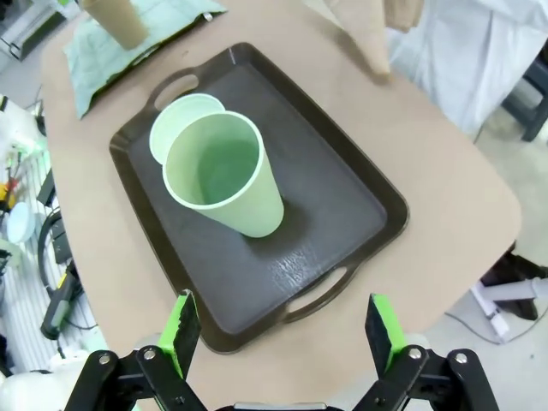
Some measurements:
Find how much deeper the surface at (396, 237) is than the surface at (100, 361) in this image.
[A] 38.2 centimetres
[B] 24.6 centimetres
B
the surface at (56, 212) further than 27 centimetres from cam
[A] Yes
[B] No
A
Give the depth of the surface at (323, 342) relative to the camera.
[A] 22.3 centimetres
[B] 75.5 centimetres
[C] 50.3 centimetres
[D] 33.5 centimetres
D
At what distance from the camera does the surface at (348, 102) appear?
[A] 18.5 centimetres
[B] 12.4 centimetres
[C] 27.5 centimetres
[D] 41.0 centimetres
D
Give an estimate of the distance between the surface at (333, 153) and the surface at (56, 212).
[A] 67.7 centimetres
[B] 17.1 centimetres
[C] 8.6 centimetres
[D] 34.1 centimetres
A
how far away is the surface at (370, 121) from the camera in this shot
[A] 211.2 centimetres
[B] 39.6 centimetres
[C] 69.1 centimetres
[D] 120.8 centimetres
B
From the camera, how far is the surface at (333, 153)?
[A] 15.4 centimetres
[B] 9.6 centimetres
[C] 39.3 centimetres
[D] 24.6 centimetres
C
